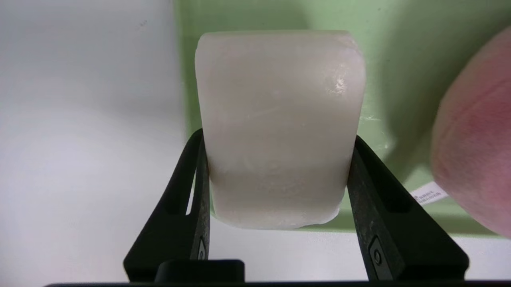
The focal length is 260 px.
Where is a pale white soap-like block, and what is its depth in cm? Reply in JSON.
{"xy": [281, 78], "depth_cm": 9.6}
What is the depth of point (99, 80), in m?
0.14
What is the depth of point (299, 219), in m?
0.13
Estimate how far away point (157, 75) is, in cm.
14.2
